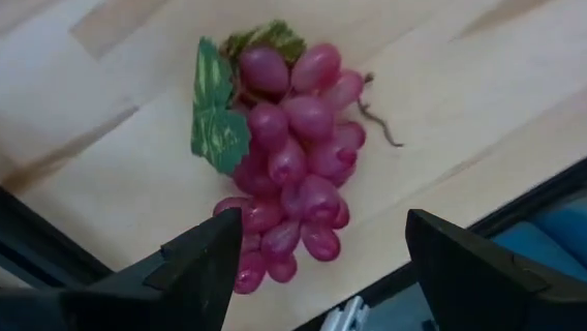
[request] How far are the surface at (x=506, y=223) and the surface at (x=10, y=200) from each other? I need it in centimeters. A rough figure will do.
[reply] 29 centimetres.
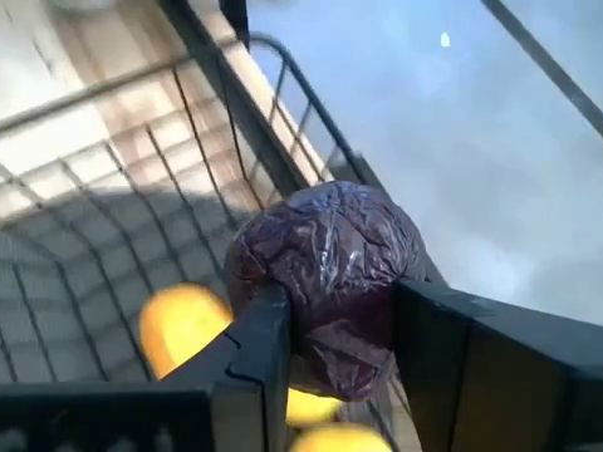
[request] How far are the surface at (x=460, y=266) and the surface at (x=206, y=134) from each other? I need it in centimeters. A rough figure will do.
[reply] 108 centimetres.
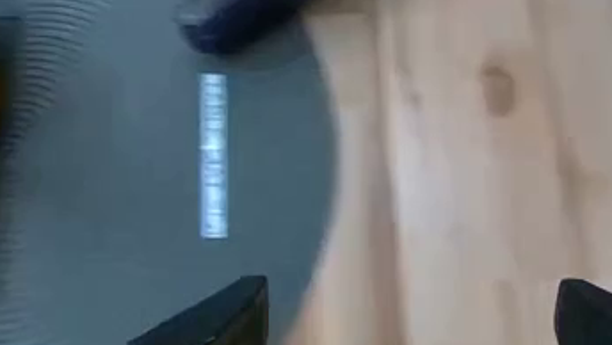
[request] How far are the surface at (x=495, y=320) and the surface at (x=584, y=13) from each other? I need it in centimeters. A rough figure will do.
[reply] 19 centimetres.
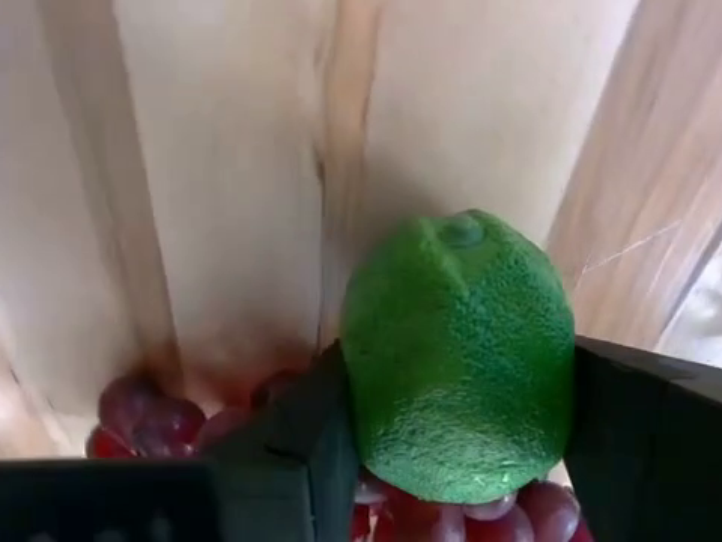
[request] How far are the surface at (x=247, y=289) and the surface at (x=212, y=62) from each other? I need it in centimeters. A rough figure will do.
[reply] 5 centimetres.
